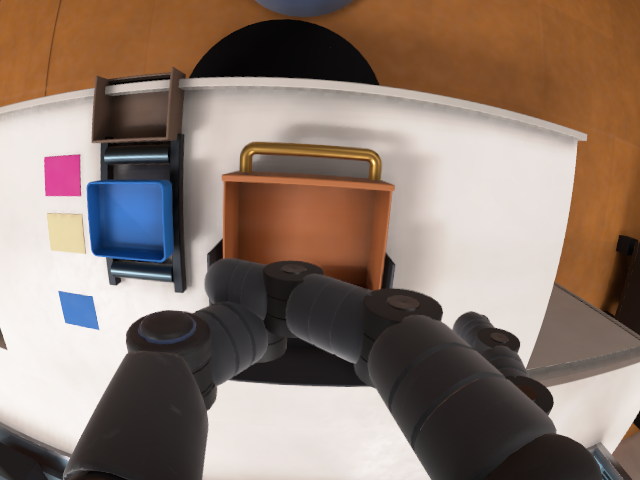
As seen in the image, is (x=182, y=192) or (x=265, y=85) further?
(x=182, y=192)

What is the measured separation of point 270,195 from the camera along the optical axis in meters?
0.46

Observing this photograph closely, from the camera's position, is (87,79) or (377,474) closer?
(377,474)

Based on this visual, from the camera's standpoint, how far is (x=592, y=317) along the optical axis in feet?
3.00

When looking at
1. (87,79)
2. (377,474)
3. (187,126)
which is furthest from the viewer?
(87,79)

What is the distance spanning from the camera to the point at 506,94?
1227mm

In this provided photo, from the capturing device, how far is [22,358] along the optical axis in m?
0.53

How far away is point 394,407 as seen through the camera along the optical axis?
0.07m

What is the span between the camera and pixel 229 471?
0.62 metres

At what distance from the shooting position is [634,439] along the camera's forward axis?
6.579 ft

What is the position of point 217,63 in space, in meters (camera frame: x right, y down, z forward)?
(-0.411, -0.709, 1.164)

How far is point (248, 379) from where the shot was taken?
43.3cm

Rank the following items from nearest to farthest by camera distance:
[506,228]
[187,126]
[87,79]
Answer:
[187,126] < [506,228] < [87,79]

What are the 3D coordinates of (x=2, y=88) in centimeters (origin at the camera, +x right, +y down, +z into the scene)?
(-173.1, -82.6, 108.2)

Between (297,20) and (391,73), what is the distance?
43.8 cm

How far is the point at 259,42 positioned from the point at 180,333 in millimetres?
1354

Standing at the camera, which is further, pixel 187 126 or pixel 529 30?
pixel 529 30

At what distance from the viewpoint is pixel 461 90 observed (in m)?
1.22

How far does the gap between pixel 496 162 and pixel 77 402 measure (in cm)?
98.2

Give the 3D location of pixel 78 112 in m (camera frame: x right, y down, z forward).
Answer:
(-0.395, -0.208, 0.416)

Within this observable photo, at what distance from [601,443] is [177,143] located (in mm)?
1464

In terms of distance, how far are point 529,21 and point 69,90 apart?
2206 mm

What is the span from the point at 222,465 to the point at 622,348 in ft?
3.87
